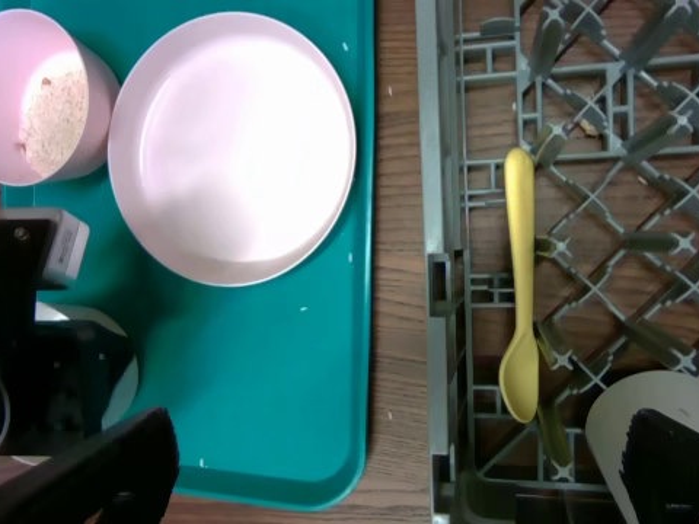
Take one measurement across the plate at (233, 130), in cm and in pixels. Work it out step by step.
True size ≈ 17.9 cm
Edge pixels: (109, 149), (354, 149)
Size in pixels = 354 - 109 = 245 px
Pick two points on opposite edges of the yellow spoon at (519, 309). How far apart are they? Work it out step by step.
True size ≈ 15.3 cm
Edge pixels: (519, 149), (519, 421)
Size in pixels = 421 - 149 = 272 px
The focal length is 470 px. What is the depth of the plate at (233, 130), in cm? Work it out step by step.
Distance = focal length × true size / size in pixels = 470 × 17.9 / 245 = 34.3 cm
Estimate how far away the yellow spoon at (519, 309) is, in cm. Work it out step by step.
Distance = focal length × true size / size in pixels = 470 × 15.3 / 272 = 26.4 cm
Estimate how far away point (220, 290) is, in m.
0.350
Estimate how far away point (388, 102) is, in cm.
31.9
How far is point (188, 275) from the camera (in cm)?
33.6
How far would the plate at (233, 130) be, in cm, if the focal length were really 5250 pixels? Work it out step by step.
Distance = focal length × true size / size in pixels = 5250 × 17.9 / 245 = 383.6 cm
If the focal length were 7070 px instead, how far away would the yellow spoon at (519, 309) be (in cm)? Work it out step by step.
Distance = focal length × true size / size in pixels = 7070 × 15.3 / 272 = 397.7 cm
